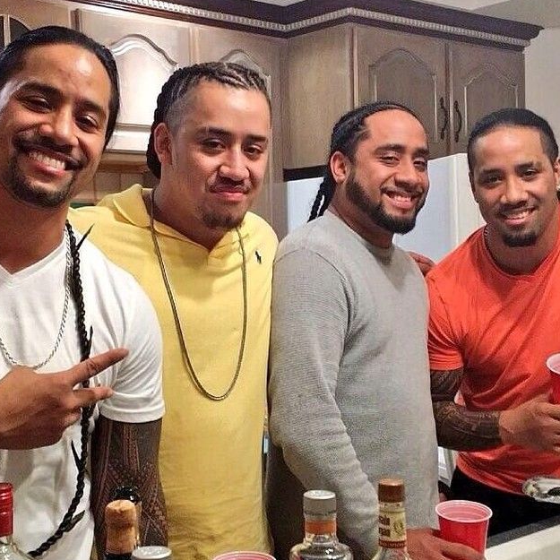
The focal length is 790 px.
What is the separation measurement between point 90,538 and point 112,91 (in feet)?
2.18

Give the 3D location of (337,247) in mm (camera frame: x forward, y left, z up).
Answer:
(1404, -103, 58)

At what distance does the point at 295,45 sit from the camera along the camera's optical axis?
329 cm

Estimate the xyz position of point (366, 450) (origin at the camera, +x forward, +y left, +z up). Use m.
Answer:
(1.35, -0.15, -0.29)

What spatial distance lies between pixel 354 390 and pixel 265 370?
0.51 ft

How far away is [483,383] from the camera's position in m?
1.72

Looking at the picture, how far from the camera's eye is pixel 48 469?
1.08m

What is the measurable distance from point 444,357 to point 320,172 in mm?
1706

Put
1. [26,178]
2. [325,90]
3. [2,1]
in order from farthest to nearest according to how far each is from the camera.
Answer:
[325,90]
[2,1]
[26,178]

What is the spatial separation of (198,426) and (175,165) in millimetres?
441

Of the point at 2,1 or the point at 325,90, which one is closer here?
the point at 2,1

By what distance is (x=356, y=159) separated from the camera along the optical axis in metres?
1.54

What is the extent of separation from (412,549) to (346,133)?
844 mm

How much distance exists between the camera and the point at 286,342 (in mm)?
1315

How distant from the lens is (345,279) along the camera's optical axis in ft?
4.46

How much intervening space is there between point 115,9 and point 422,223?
4.44ft

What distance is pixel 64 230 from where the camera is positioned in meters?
1.17

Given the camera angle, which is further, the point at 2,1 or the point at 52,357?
the point at 2,1

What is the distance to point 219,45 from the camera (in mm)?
3089

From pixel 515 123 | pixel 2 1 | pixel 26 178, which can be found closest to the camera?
pixel 26 178

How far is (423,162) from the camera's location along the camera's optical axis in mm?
1564

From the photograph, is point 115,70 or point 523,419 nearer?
point 115,70

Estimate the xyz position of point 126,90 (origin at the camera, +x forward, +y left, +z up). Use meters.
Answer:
(2.85, 0.56, 0.69)
